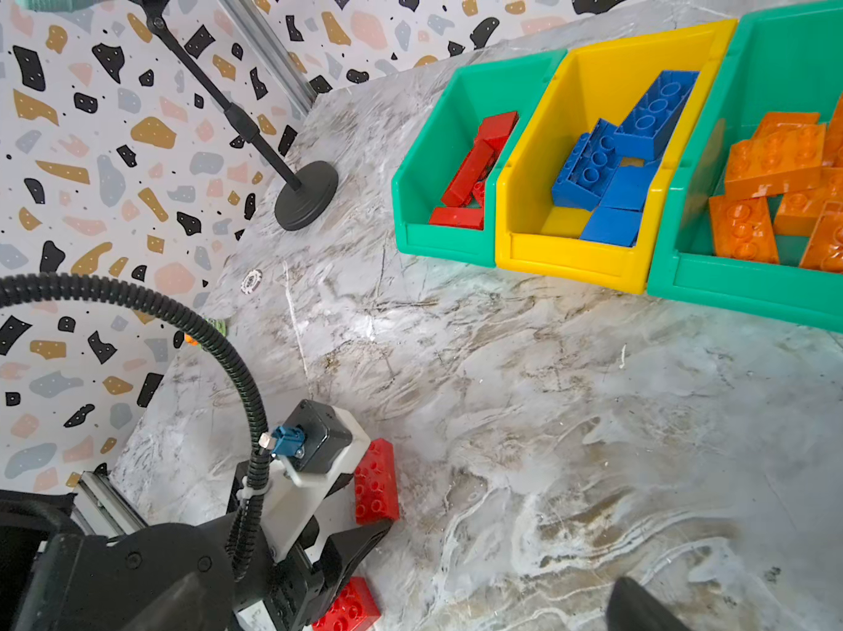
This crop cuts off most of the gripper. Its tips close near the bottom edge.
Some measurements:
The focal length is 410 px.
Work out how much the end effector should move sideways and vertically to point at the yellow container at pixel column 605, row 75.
To face the yellow container head-on, the hand should translate 16.6 cm to the right and 13.8 cm up.
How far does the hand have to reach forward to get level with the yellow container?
Moving straight along its axis, the tool tip reaches the level of the yellow container after 35.3 cm.
